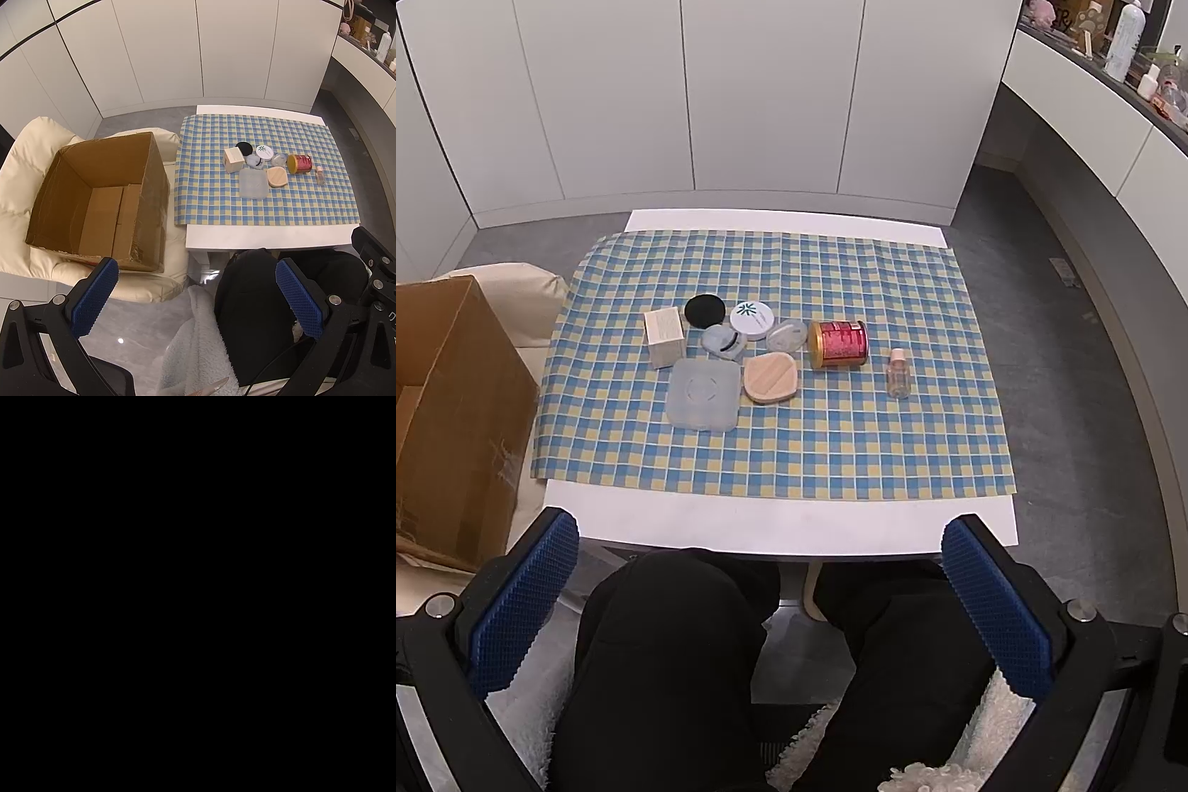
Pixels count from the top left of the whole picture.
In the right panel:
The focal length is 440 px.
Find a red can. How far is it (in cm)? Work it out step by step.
Location: (839, 344)
Endpoints: (808, 345), (867, 343)
Apparent size = sqrt((867 - 808)^2 + (345 - 343)^2) = 59 px
Real size ≈ 7.0 cm
Depth = focal length * real size / apparent size = 440 * 7.0 / 59 = 52.2 cm
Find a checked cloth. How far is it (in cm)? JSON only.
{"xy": [826, 453], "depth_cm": 48.8}
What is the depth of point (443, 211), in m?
1.18
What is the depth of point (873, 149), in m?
1.19
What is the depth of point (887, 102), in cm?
104.0
